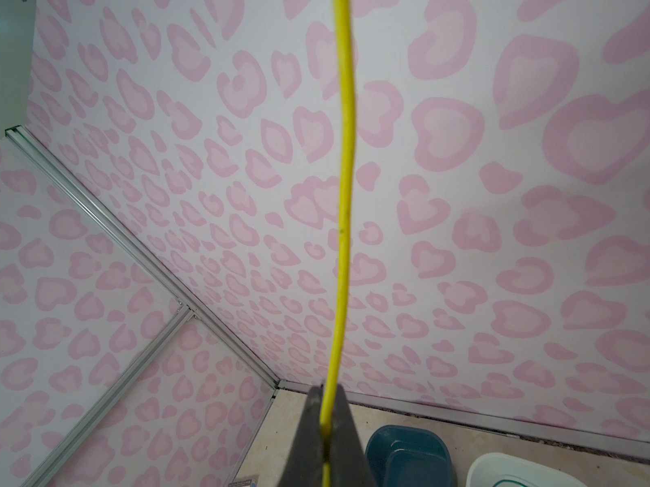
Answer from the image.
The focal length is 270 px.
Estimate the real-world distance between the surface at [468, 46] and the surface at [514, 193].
They're about 14.0 cm apart.
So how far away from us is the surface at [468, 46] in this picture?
The surface at [468, 46] sits about 23.1 cm away.
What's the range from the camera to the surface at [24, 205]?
The surface at [24, 205] sits about 62.4 cm away.
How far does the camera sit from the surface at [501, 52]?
About 22.5 cm from the camera.
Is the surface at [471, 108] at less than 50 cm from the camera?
Yes.
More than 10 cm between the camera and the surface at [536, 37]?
Yes.
